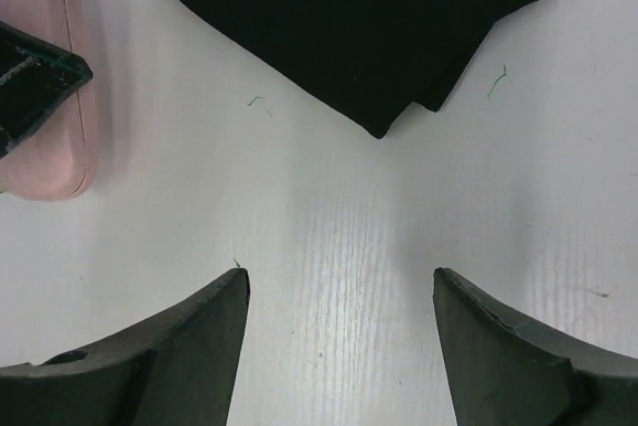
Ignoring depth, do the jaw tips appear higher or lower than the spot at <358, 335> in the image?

higher

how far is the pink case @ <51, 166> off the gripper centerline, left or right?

left by 16.1 cm

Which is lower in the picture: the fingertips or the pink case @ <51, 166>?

the fingertips

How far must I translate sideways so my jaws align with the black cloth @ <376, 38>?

right by 1.7 cm

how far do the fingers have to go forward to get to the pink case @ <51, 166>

about 9.5 cm

